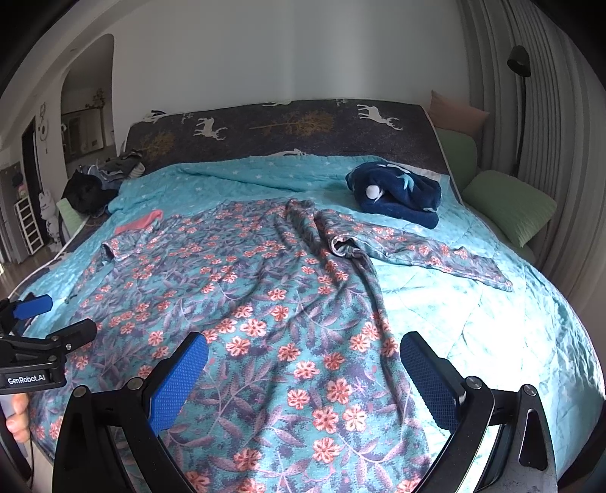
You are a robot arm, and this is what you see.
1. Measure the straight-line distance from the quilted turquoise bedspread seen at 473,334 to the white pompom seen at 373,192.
~34.0 cm
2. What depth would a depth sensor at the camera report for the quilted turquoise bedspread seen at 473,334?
~20.6 cm
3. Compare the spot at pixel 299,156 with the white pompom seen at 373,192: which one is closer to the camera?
the white pompom seen at 373,192
